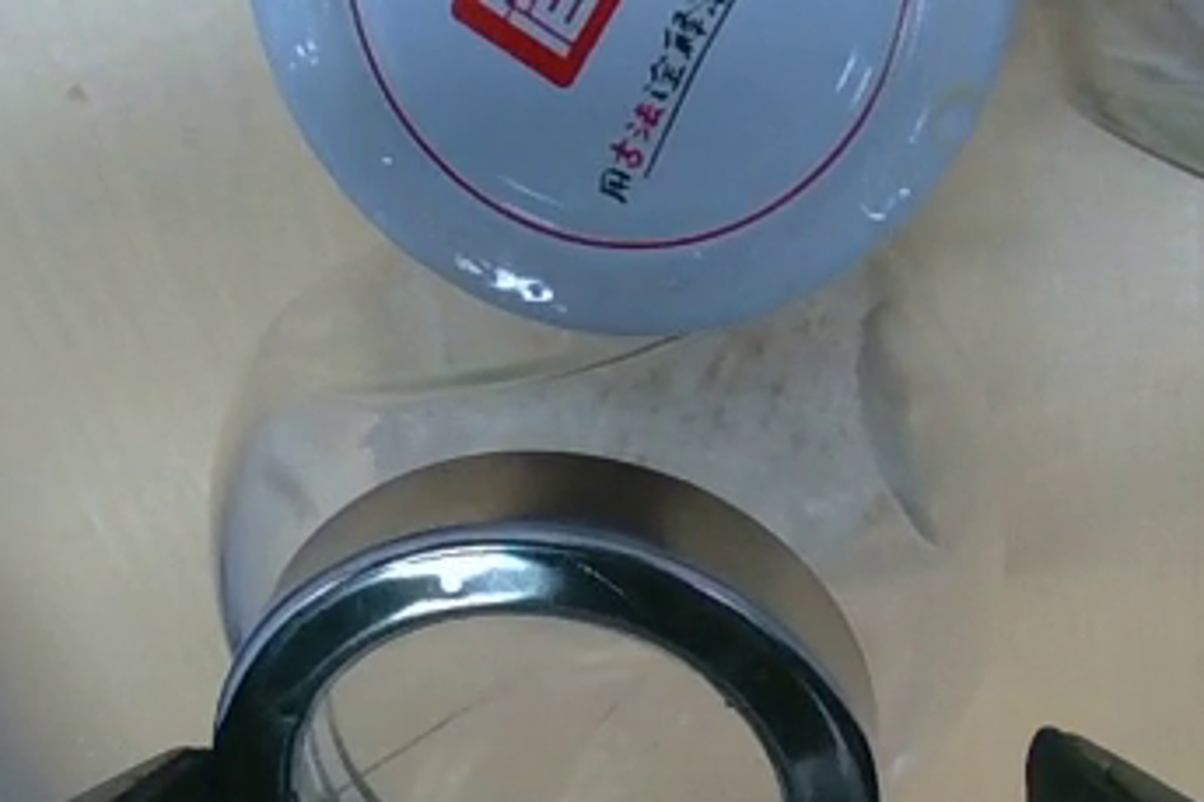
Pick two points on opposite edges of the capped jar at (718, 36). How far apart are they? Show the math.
Physical size ~ 6.1 cm
Endpoints: (264, 36), (1006, 36)
Size in pixels = 1006 - 264 = 742 px
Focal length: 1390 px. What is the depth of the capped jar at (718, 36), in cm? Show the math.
Distance = focal length * physical size / size in pixels = 1390 * 6.1 / 742 = 11.4 cm
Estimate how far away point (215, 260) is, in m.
0.223
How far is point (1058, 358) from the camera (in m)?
0.221
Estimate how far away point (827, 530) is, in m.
0.240
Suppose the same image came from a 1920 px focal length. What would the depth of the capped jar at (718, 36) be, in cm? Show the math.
Distance = focal length * physical size / size in pixels = 1920 * 6.1 / 742 = 15.8 cm
